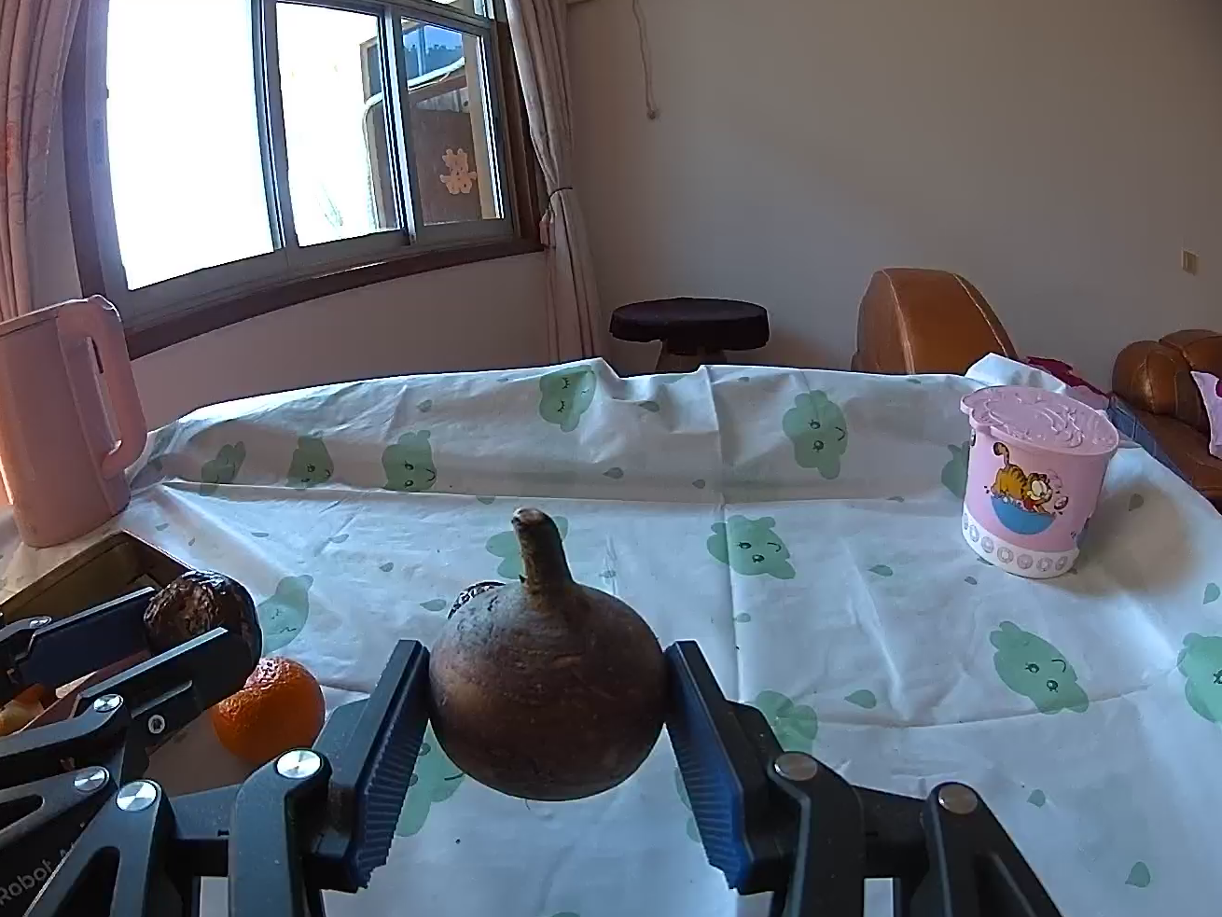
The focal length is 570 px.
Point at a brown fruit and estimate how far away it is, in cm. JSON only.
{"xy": [548, 677], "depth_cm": 9.4}
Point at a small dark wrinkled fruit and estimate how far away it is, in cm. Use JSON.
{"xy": [201, 602], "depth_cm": 14.4}
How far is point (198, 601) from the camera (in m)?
0.144
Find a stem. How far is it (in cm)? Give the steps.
Location: (543, 555)
Opposite edges: (527, 508), (552, 592)
Size in pixels = sqrt((552 - 527)**2 + (592 - 508)**2) = 88 px
True size ~ 1.6 cm
Distance from the camera = focal length * true size / size in pixels = 570 * 1.6 / 88 = 10.4 cm
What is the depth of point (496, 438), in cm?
39.8
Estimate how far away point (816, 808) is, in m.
0.064
